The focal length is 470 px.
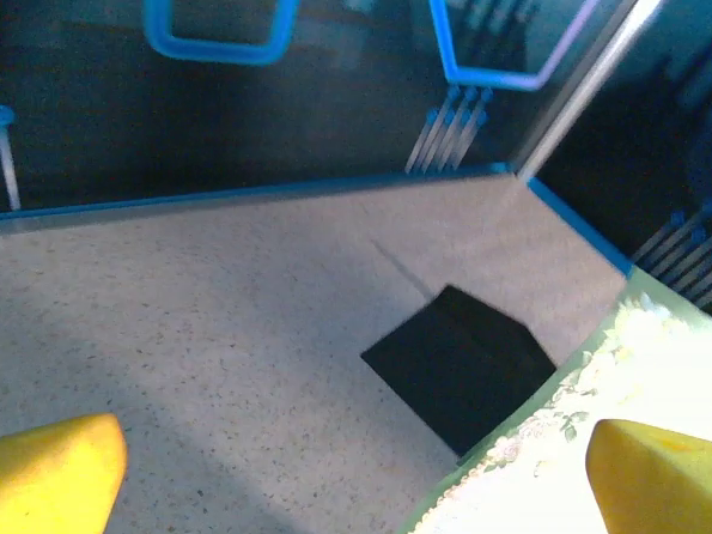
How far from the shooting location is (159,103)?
430 millimetres

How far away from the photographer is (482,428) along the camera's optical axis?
1.379ft

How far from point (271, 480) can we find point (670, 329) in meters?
0.268

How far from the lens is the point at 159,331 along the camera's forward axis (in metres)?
0.377

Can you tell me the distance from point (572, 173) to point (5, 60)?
0.806 meters

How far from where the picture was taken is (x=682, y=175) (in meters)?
0.696

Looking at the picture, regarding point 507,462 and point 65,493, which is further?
point 507,462

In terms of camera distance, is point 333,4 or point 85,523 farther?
point 333,4

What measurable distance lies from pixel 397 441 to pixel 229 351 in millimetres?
158

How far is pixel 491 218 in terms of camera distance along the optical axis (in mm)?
694

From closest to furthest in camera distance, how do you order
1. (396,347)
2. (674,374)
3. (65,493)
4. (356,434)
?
(65,493)
(674,374)
(356,434)
(396,347)

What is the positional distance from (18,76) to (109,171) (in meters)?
0.113

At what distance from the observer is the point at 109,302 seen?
0.379m

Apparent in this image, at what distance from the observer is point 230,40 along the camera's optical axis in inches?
16.69

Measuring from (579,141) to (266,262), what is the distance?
2.034ft

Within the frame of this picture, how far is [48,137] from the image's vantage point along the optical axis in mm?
395

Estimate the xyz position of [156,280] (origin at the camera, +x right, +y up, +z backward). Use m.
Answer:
(-0.177, -0.012, -0.409)

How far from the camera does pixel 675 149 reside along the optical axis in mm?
697

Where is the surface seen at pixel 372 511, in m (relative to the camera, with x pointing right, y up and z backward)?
(0.012, -0.178, -0.335)

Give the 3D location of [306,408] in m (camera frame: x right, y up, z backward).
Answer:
(-0.040, -0.115, -0.375)

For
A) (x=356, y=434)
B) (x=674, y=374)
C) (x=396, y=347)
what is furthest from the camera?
(x=396, y=347)

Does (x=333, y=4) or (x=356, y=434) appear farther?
(x=333, y=4)

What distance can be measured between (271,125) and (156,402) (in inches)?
12.57
